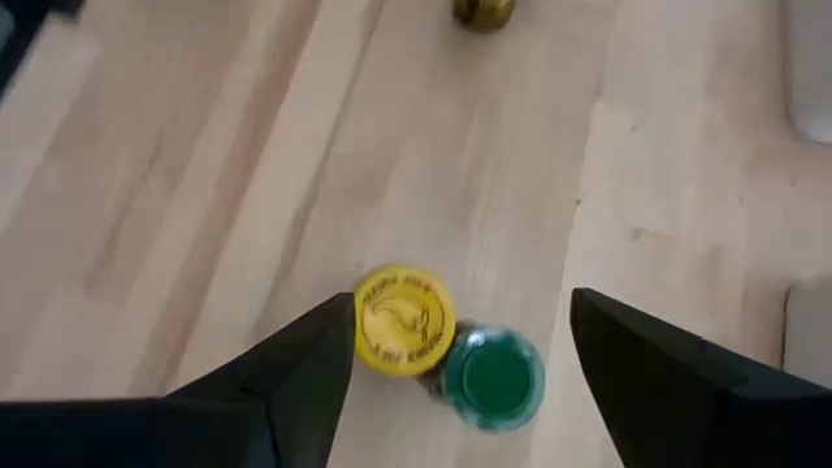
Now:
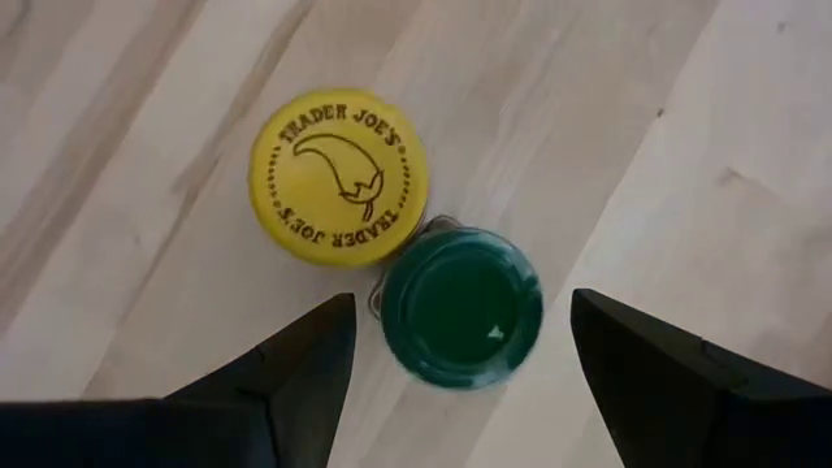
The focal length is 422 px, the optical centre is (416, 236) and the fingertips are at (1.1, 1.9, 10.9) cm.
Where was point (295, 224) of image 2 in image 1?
[383, 354]
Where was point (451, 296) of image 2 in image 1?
[488, 373]
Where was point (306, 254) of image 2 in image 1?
[393, 371]
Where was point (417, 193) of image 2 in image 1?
[450, 315]
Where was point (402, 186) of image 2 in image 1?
[440, 314]
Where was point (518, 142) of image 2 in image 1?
[488, 244]
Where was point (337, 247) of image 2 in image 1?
[411, 362]
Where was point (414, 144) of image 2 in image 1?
[440, 287]
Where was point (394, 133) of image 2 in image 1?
[428, 284]
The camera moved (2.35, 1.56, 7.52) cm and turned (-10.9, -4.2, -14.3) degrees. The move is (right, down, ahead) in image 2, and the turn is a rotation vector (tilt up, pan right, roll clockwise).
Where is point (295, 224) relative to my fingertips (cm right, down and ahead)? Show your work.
Same point in image 1: (383, 354)
Lens distortion: small
With the camera's turn undone = (383, 354) rotated by (10.9, 4.2, 14.3) degrees = (397, 264)
Disparity in x = 397 - 295 = 102 px
Pixels from centre = 397 - 416 = -19 px
Depth = (focal length * move right - pixels from centre * move ahead) / disparity = (422 * 2.35 - (-19) * 7.52) / 102 = (991.7 - (-142.88)) / 102 = 1134.58 / 102 = 11.1 cm
Right of the camera = (x - centre x) * depth / focal length = (295 - 416) * 11.1 / 422 = -3.2 cm
Down from the camera = (y - centre y) * depth / focal length = (224 - 236) * 11.1 / 422 = -0.3 cm
Offset = (right, down, depth) - fingertips = (-3.2, -0.3, 11.1) - (1.1, 1.9, 10.9) = (-4.3, -2.2, 0.2) cm
Between the fingers? no
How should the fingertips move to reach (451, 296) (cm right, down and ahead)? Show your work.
Same point in image 1: (488, 373)
Lens distortion: small
With the camera's turn undone = (488, 373) rotated by (10.9, 4.2, 14.3) degrees = (491, 307)
Disparity in x = 491 - 451 = 40 px
Pixels from centre = 491 - 416 = 75 px
Depth = (focal length * move right - pixels from centre * move ahead) / disparity = (422 * 2.35 - 75 * 7.52) / 40 = (991.7 - 564) / 40 = 427.7 / 40 = 10.7 cm
Right of the camera = (x - centre x) * depth / focal length = (451 - 416) * 10.7 / 422 = 0.9 cm
Down from the camera = (y - centre y) * depth / focal length = (296 - 236) * 10.7 / 422 = 1.5 cm
Offset = (right, down, depth) - fingertips = (0.9, 1.5, 10.7) - (1.1, 1.9, 10.9) = (-0.2, -0.4, -0.2) cm
Between the fingers? yes
